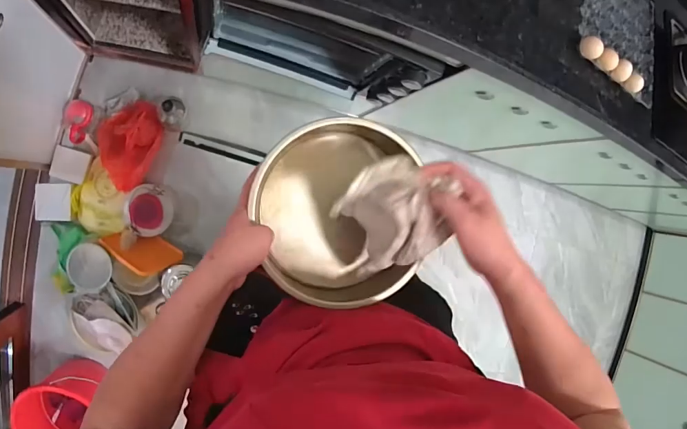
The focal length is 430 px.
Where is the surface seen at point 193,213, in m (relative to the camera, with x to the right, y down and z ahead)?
(-0.450, -0.004, 1.225)

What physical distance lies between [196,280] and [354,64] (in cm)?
73.9

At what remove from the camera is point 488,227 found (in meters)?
0.39

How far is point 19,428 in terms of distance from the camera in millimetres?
852

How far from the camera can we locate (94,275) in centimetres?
102.6

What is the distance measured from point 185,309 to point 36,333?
1.17m

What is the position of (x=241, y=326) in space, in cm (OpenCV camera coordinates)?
(-11.9, 13.1, 47.7)

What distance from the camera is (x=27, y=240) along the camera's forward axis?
109.6 cm

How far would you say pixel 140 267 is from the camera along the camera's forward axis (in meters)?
1.03

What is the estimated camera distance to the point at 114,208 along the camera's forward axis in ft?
3.53

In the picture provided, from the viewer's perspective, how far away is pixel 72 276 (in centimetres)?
103.1

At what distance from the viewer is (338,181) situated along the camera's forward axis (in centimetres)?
53.4

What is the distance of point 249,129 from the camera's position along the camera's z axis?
1312 millimetres

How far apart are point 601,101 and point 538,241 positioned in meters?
1.04

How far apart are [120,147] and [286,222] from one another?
30.55 inches

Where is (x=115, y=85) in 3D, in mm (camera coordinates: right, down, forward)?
(-692, -400, 1120)
